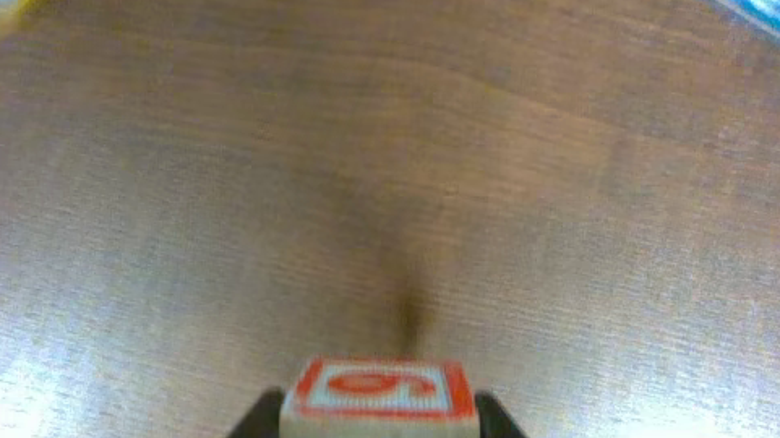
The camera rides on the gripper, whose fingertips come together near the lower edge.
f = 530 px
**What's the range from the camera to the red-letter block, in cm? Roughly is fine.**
7 cm.

